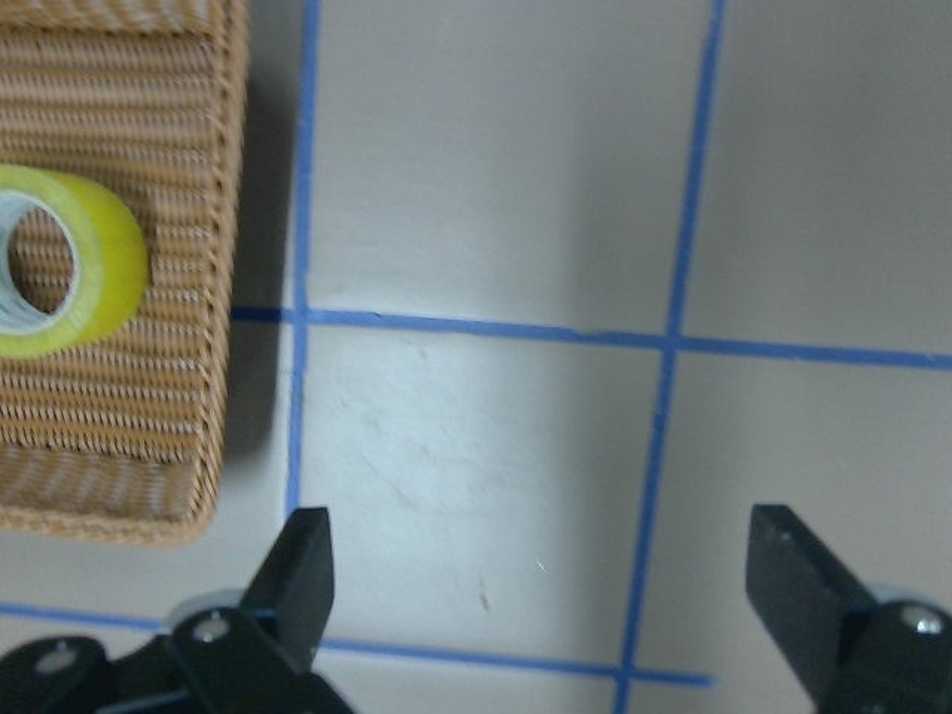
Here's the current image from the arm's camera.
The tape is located 35 cm from the end effector's fingertips.
